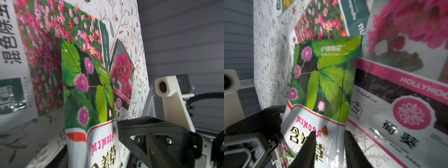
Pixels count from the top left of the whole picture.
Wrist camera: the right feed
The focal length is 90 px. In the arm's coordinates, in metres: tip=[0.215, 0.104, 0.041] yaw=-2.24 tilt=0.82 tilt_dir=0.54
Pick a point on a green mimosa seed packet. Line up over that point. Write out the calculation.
Green mimosa seed packet: at (326, 75)
Where the gripper would land: (331, 136)
Offset right in the image ≈ -0.018 m
Offset up in the image ≈ 0.055 m
Image right, in the arm's axes = (cos(yaw), sin(yaw)) = (cos(-2.24), sin(-2.24)) = (-0.620, -0.784)
Image up, in the arm's axes = (-sin(yaw), cos(yaw)) = (0.784, -0.620)
Move = offset right × image right + offset up × image up = -0.018 × (-0.620, -0.784) + 0.055 × (0.784, -0.620) = (0.054, -0.020) m
Target = tip + move = (0.215, 0.104) + (0.054, -0.020) = (0.269, 0.084) m
Length of the move = √(0.054² + (-0.020)²) = 0.058 m
Already lined up (within 0.02 m)? 0.058 ≥ 0.02, so no
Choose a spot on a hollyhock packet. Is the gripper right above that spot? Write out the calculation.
Hollyhock packet: at (404, 101)
Where the gripper would land: (331, 136)
Offset right in the image ≈ 0.049 m
Offset up in the image ≈ 0.039 m
Image right, in the arm's axes = (cos(yaw), sin(yaw)) = (cos(-2.24), sin(-2.24)) = (-0.620, -0.784)
Image up, in the arm's axes = (-sin(yaw), cos(yaw)) = (0.784, -0.620)
Move = offset right × image right + offset up × image up = 0.049 × (-0.620, -0.784) + 0.039 × (0.784, -0.620) = (0.000, -0.063) m
Target = tip + move = (0.215, 0.104) + (0.000, -0.063) = (0.215, 0.041) m
Length of the move = √(0.000² + (-0.063)²) = 0.063 m
Lined up (within 0.02 m)? 0.063 ≥ 0.02, so no
